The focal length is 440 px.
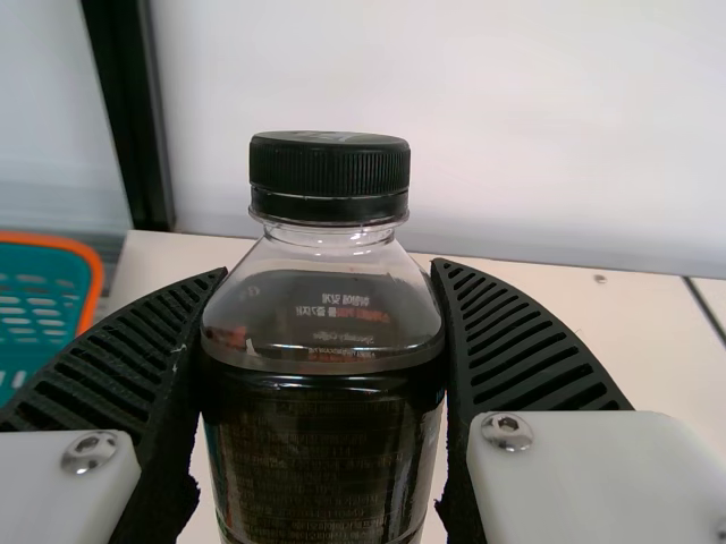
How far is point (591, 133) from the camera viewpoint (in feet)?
1.64

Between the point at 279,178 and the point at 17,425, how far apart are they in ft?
0.21

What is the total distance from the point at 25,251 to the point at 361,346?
0.45 m

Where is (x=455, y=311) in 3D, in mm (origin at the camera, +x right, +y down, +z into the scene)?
(21, 11, 103)

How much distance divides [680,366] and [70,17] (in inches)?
29.96

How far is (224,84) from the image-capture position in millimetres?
409

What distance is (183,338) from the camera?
0.10 metres

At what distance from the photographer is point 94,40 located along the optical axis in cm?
33.6

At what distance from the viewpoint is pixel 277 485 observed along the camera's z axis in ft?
0.30

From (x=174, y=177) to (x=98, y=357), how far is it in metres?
0.45

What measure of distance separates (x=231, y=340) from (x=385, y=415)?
3.4cm

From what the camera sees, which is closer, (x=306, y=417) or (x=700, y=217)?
(x=306, y=417)

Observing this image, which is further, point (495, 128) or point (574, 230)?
point (574, 230)

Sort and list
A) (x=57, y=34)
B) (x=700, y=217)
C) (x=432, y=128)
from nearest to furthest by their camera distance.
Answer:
1. (x=57, y=34)
2. (x=432, y=128)
3. (x=700, y=217)

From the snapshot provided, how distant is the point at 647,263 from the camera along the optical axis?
0.71m

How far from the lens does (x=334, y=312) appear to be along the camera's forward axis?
0.09 meters

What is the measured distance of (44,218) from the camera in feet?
1.69

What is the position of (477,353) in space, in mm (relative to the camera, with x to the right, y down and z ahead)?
(23, 18, 91)

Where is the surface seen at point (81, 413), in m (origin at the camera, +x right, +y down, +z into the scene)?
(-0.050, 0.026, 0.078)

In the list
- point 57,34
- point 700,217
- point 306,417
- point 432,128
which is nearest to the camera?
point 306,417

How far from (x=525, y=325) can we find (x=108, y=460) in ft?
0.27

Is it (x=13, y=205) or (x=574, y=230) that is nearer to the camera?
(x=13, y=205)

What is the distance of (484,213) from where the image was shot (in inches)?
23.46
